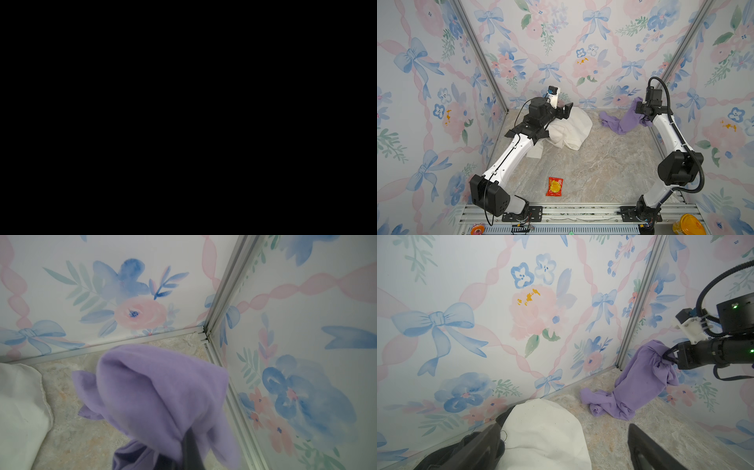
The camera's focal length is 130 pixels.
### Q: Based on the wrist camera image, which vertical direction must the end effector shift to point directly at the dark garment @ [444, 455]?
Down

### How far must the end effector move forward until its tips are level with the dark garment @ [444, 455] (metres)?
About 0.136 metres

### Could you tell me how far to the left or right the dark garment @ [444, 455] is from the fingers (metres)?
0.301 metres to the left

